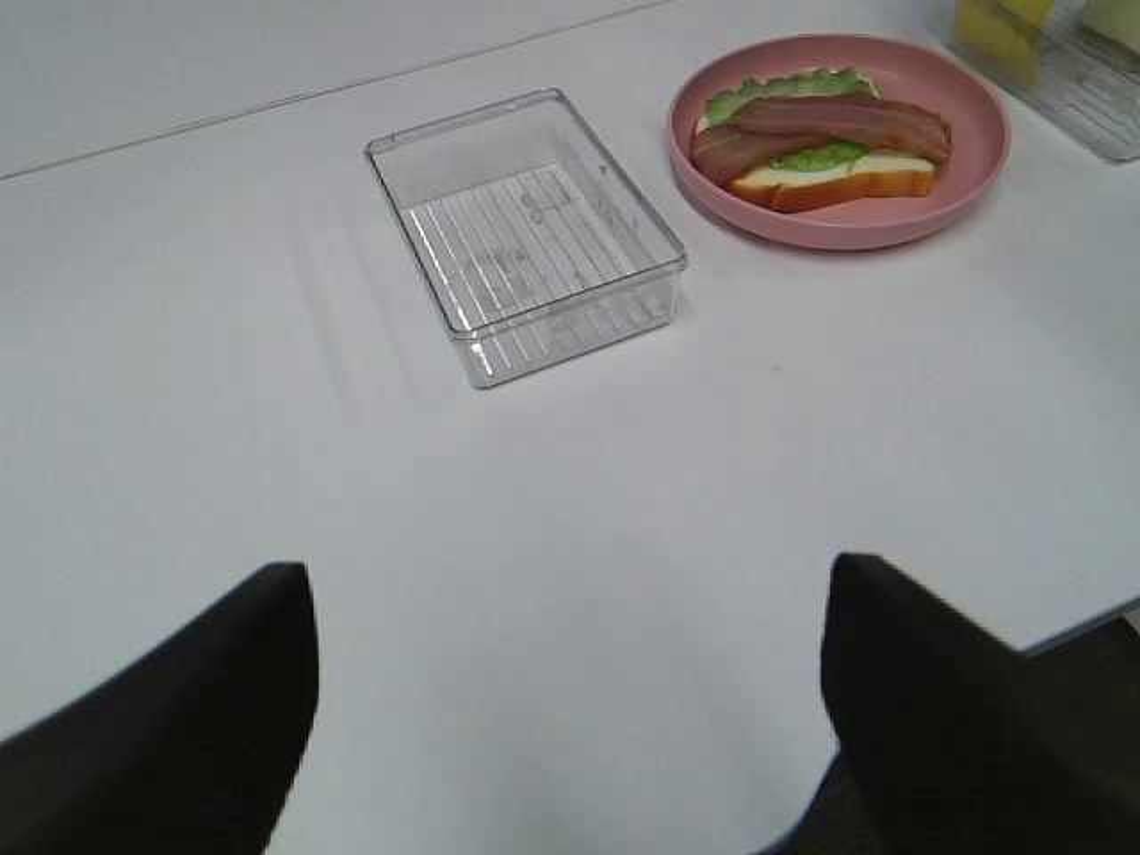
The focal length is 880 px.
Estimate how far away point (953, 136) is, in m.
0.575
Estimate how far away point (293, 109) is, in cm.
67.0
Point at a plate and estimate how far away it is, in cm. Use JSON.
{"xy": [909, 72], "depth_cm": 60.5}
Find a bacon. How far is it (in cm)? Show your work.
Pixel: (857, 116)
Endpoints: (747, 104), (950, 135)
Apparent size = sqrt((950 - 747)**2 + (135 - 104)**2) = 205 px
Real size ~ 12.7 cm
Distance from the camera = focal length * real size / apparent size = 880 * 12.7 / 205 = 54.5 cm
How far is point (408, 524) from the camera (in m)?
0.423
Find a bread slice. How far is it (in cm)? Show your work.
Pixel: (880, 173)
Endpoints: (733, 194), (933, 169)
Apparent size = sqrt((933 - 733)**2 + (194 - 169)**2) = 202 px
Real size ~ 12.0 cm
Distance from the camera = focal length * real size / apparent size = 880 * 12.0 / 202 = 52.3 cm
